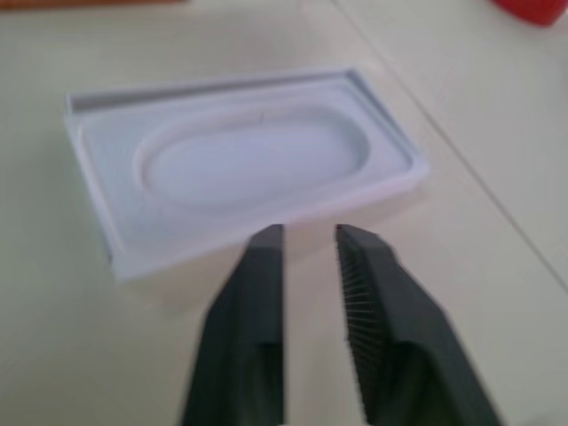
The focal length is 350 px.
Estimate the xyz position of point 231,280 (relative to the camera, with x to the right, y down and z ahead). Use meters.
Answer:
(-0.010, 0.014, 0.073)

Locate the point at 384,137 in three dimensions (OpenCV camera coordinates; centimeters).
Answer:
(7.3, -5.2, 24.2)

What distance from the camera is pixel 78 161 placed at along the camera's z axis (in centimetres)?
16.5

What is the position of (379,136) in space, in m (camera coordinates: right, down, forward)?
(0.069, -0.053, 0.241)

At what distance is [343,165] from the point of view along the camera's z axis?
21.5cm

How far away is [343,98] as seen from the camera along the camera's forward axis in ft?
0.832

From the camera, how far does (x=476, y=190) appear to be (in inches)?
9.54

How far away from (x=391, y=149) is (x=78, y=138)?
188 mm

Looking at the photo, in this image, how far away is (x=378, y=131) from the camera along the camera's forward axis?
243 millimetres

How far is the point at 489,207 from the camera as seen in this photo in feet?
0.778

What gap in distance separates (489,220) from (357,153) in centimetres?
9.9

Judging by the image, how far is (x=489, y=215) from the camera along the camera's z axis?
233 mm

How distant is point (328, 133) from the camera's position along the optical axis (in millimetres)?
228

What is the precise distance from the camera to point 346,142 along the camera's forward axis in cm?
22.9
